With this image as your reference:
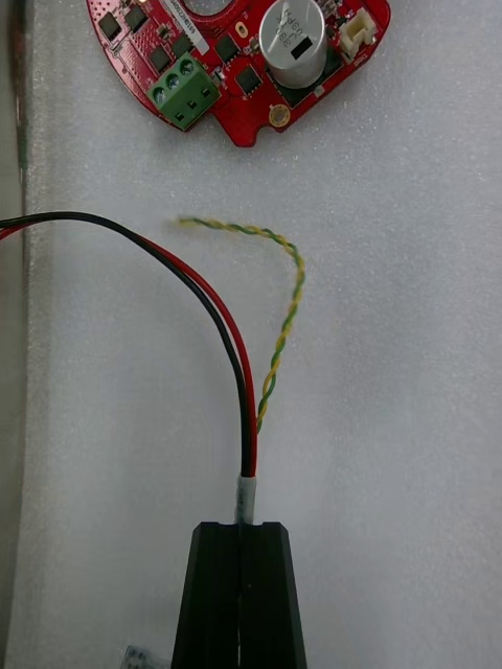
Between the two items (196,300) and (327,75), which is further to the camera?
(196,300)

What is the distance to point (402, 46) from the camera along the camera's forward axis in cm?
11.5

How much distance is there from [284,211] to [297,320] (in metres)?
0.033

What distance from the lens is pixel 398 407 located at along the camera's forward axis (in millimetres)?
129

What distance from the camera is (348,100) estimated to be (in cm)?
11.9

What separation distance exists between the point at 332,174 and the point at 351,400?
7.0cm

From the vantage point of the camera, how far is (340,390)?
5.12 inches

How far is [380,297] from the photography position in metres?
0.125

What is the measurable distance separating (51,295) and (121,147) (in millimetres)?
54

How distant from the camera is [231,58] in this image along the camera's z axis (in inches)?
4.55

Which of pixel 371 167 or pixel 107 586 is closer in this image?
pixel 371 167

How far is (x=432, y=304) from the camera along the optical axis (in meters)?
0.124

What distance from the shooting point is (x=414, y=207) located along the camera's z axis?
0.396 ft

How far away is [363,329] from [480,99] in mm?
72

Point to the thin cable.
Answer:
[248, 417]

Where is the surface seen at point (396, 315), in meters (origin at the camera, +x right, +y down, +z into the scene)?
(0.047, -0.006, 0.125)

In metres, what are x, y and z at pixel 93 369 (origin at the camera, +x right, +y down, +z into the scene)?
(-0.050, 0.012, 0.140)

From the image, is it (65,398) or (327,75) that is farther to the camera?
(65,398)
